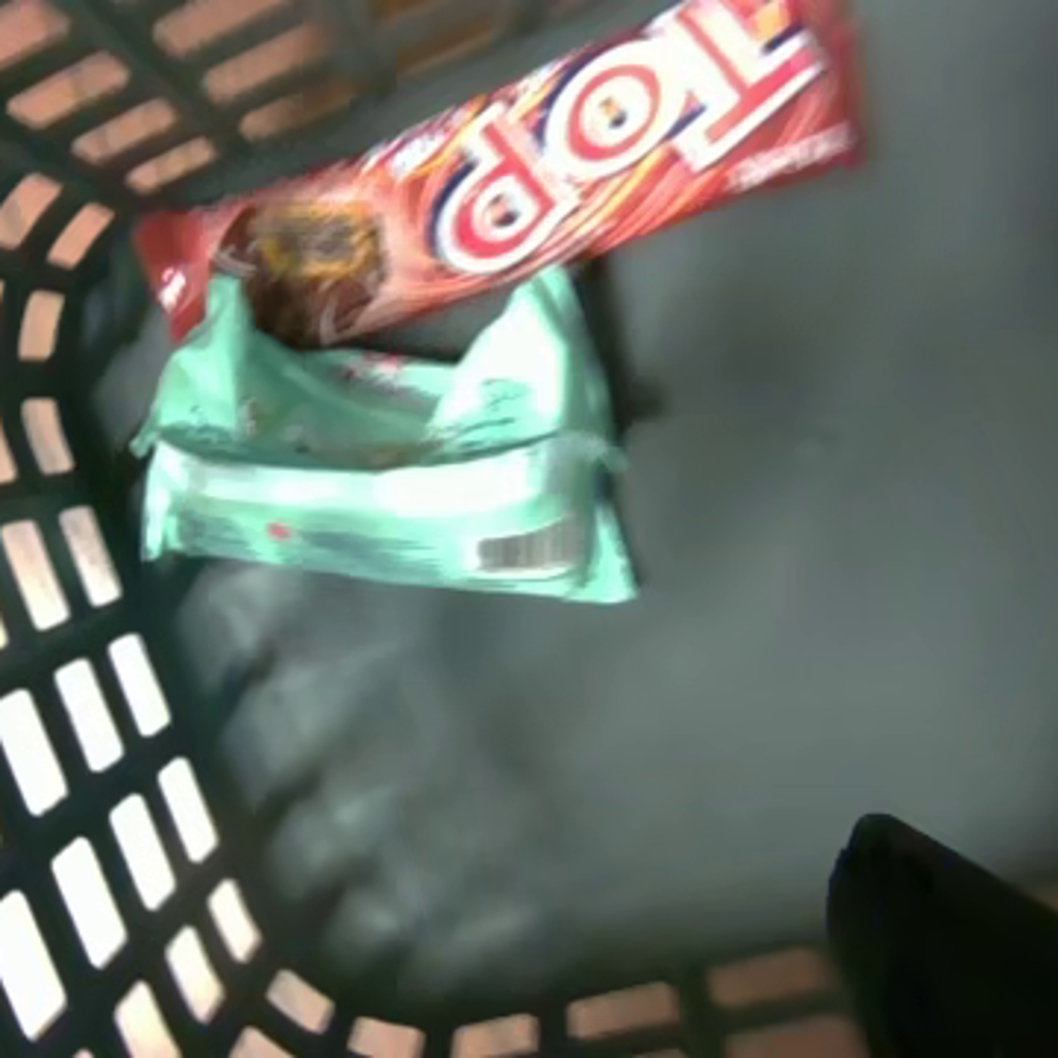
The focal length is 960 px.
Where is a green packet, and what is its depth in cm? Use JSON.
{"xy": [395, 456], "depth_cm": 22.0}
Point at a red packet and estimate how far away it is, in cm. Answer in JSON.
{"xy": [545, 163], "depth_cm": 21.7}
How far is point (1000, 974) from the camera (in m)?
0.069
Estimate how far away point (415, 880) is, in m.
0.269
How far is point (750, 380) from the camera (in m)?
0.240
